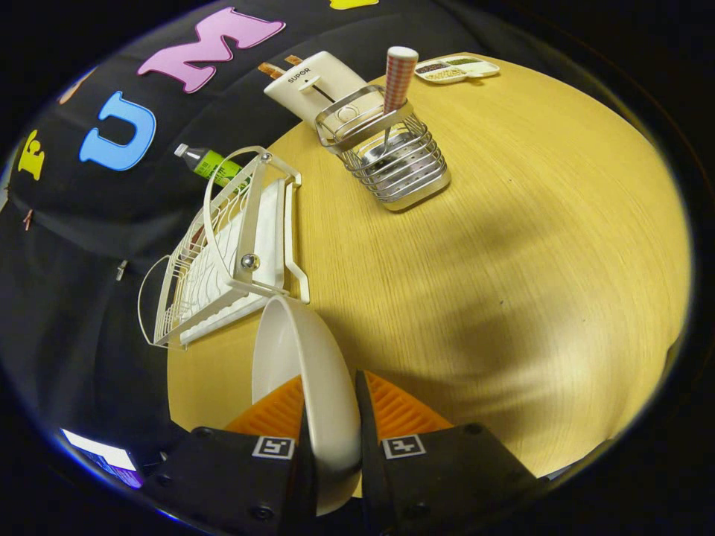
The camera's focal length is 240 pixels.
Q1. Given the bottle at column 211, row 164 and pixel column 480, row 409, return the one closer to the camera.
[A] the bottle at column 211, row 164
[B] pixel column 480, row 409
A1. B

Q2. Pixel column 272, row 210 — depth?
[A] 32.4 cm
[B] 60.0 cm
[C] 111.1 cm
[D] 205.7 cm
A2. A

Q3. What's the distance from my viewpoint to pixel column 417, row 265?
[A] 12.4 cm
[B] 28.0 cm
[C] 18.7 cm
A3. C

